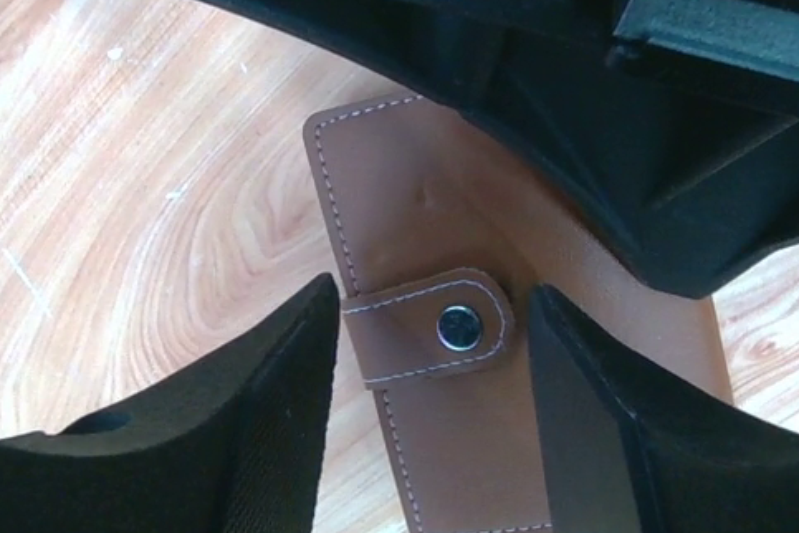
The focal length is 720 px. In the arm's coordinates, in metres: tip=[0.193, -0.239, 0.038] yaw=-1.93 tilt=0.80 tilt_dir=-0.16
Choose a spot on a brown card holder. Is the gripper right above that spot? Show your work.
Brown card holder: pixel (455, 232)
Going straight down, the gripper lands at: (435, 293)
Error right in the image ≈ 0.004 m
Error up in the image ≈ 0.013 m
Image right, in the arm's axes = (cos(yaw), sin(yaw)) = (cos(-1.93), sin(-1.93)) = (-0.352, -0.936)
Image up, in the arm's axes = (-sin(yaw), cos(yaw)) = (0.936, -0.352)
Move = error right * image right + error up * image up = 0.004 * (-0.352, -0.936) + 0.013 * (0.936, -0.352) = (0.011, -0.008) m
Goal = tip + move = (0.193, -0.239) + (0.011, -0.008) = (0.204, -0.247) m
Distance to move = sqrt(0.011^2 + (-0.008)^2) = 0.014 m
Lined up (within 0.02 m)? 0.014 < 0.02, so yes
